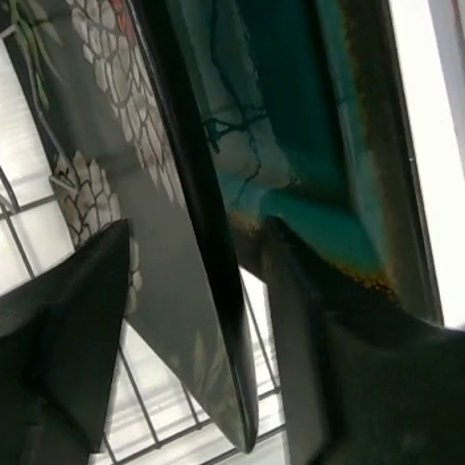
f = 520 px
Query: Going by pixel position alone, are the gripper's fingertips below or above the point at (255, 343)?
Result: above
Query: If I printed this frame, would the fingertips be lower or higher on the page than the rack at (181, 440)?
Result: higher
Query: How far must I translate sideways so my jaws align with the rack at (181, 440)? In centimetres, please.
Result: left: 1.9 cm
